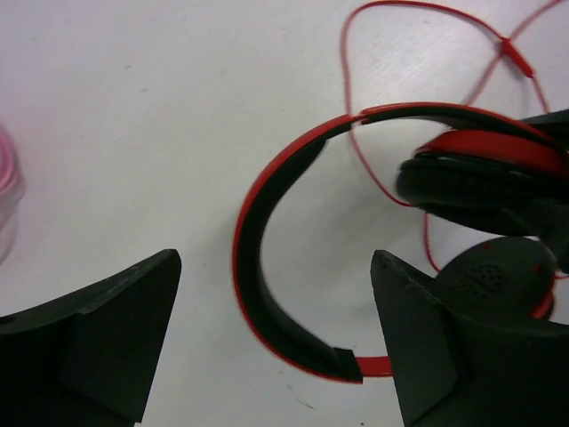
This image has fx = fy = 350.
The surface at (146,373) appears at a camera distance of 11.6 centimetres.
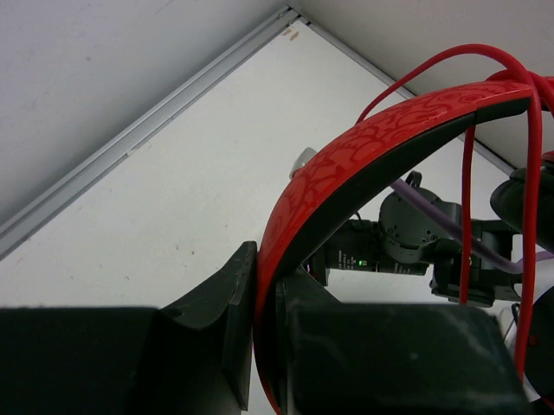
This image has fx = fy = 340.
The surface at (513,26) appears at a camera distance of 56.2 centimetres.
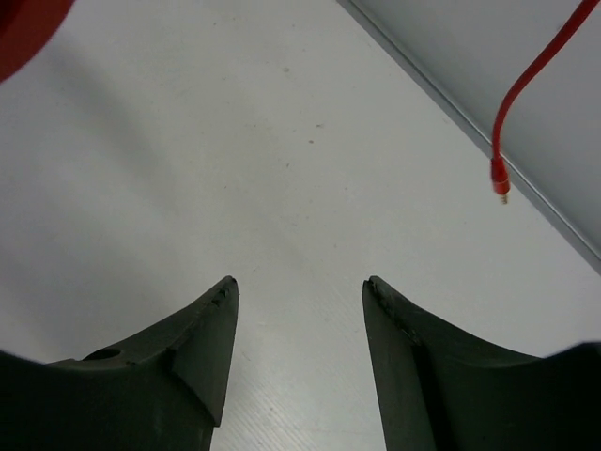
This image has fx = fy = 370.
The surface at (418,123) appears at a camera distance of 50.5 centimetres.
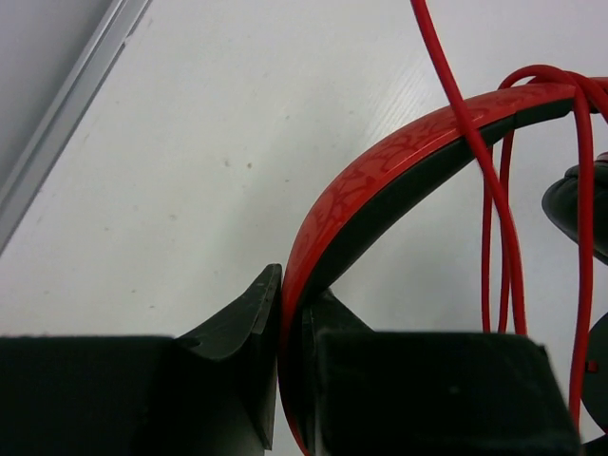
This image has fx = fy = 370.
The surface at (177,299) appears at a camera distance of 43.0 centimetres.
